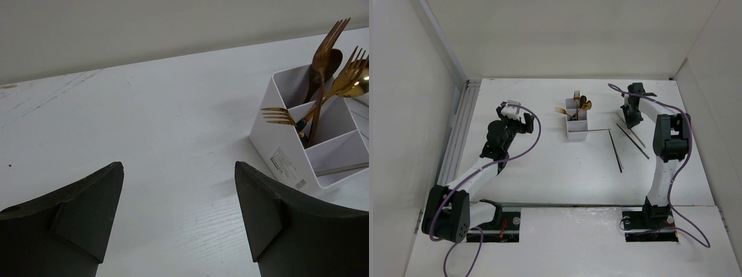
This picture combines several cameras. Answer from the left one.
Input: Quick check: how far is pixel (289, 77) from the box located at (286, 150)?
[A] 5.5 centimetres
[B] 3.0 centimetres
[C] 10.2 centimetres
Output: [C] 10.2 centimetres
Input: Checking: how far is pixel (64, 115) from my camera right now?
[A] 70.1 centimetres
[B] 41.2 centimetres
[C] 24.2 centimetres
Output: [B] 41.2 centimetres
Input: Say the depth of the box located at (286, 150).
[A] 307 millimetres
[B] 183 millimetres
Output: [A] 307 millimetres
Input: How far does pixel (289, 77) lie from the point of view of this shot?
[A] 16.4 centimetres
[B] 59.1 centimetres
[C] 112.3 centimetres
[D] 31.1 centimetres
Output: [D] 31.1 centimetres
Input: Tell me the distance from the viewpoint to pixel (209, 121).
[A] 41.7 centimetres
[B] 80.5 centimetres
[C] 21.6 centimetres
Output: [A] 41.7 centimetres
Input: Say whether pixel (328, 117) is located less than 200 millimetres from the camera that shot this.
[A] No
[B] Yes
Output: [A] No
